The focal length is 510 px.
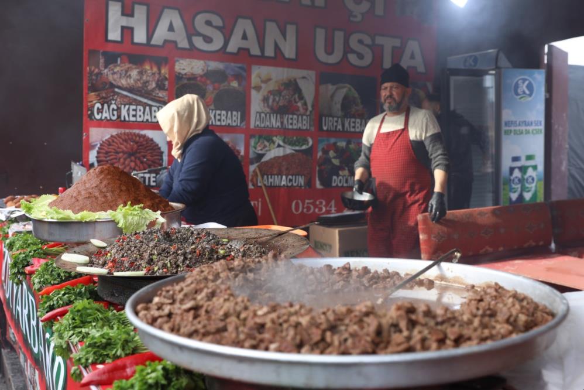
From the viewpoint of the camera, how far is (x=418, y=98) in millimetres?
6363

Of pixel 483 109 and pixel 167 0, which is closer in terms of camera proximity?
pixel 167 0

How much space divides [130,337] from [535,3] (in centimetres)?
572

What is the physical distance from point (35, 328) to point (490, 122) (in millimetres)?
5666

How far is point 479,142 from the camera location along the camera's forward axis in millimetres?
6273

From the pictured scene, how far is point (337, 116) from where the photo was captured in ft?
19.4

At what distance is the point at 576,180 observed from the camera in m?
7.21

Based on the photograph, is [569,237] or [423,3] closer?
[569,237]

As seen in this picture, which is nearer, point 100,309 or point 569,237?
point 100,309

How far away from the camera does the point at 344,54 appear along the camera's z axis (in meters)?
5.85

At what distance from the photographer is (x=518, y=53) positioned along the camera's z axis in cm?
677

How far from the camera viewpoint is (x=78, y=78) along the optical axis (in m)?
5.15

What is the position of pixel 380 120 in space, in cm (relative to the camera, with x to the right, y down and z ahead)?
(84, -70, 489)

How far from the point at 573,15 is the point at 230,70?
3.59 metres

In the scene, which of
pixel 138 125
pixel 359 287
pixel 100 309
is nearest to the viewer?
pixel 359 287

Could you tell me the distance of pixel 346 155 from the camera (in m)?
5.99

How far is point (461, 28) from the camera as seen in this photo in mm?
6559

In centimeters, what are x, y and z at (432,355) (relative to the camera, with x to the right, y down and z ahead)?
(19, 22, 70)

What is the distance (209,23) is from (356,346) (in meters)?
4.92

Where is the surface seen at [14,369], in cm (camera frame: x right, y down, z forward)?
(-177, 112, 329)

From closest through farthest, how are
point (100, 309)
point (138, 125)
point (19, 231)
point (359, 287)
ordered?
point (359, 287) < point (100, 309) < point (19, 231) < point (138, 125)

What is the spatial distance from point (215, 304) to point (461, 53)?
652 cm

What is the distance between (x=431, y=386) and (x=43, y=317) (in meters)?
1.25
